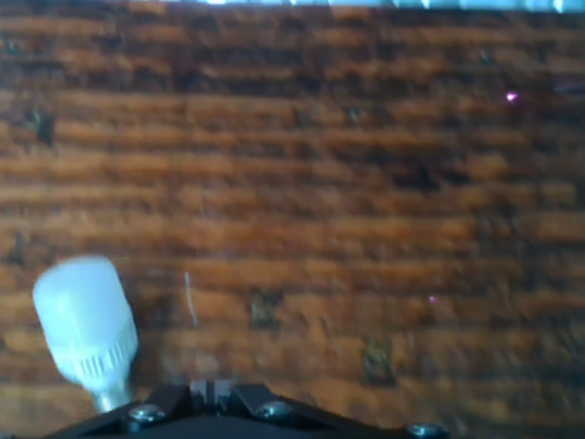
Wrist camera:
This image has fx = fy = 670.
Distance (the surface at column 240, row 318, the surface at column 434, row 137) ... 15 cm
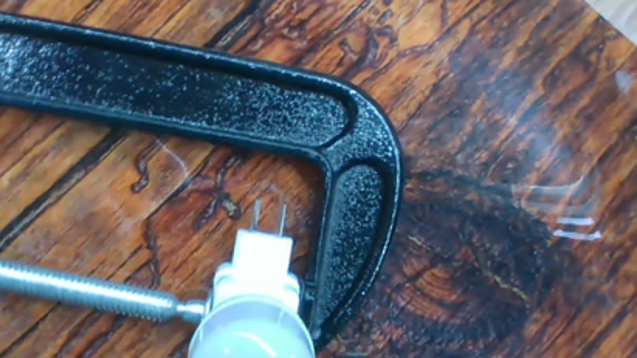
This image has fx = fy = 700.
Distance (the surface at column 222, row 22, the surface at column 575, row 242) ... 21 cm
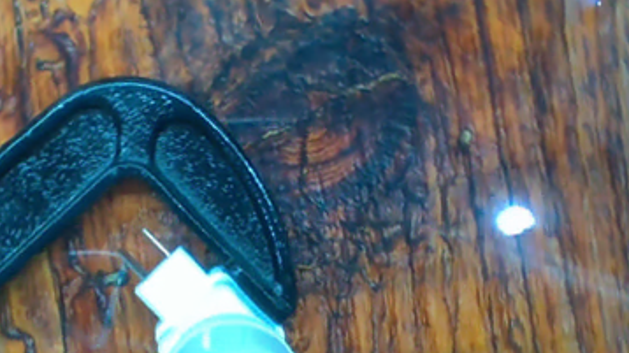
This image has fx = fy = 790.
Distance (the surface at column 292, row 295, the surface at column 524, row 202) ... 12 cm
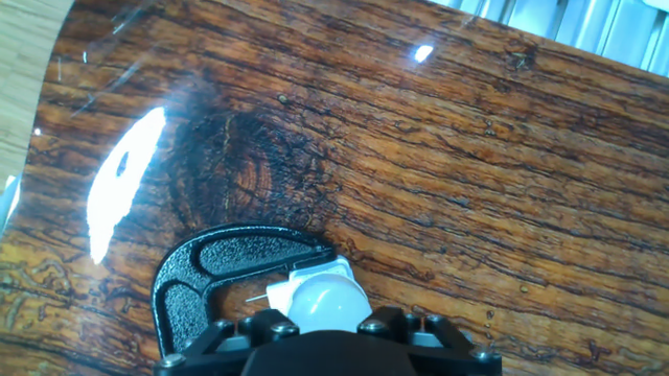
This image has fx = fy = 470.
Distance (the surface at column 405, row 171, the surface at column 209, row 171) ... 15 cm
